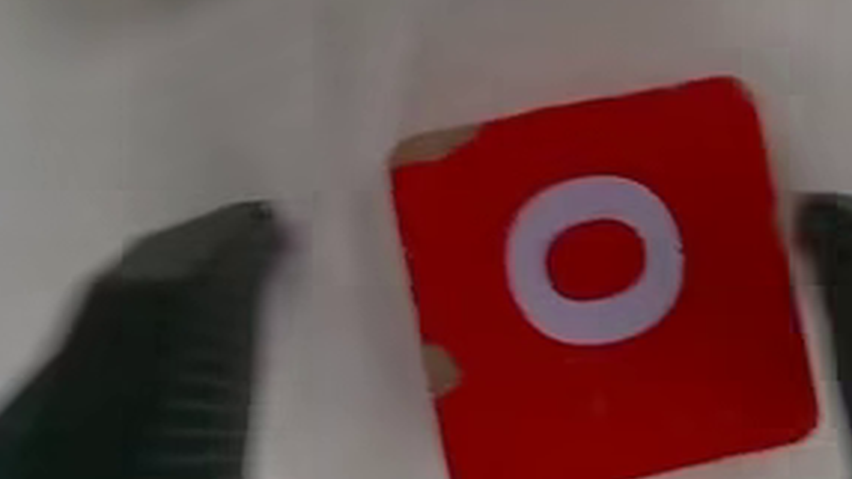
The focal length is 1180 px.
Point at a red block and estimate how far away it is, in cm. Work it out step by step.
Position in the image: (594, 245)
Edges: (564, 108), (642, 475)
Span in the image = sqrt((642 - 564)**2 + (475 - 108)**2) = 375 px
Actual span ~ 3.2 cm
Depth = focal length * actual span / span in the image = 1180 * 3.2 / 375 = 10.1 cm
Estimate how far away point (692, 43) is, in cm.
11.4
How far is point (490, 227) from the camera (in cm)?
10.1
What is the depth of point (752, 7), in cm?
11.4
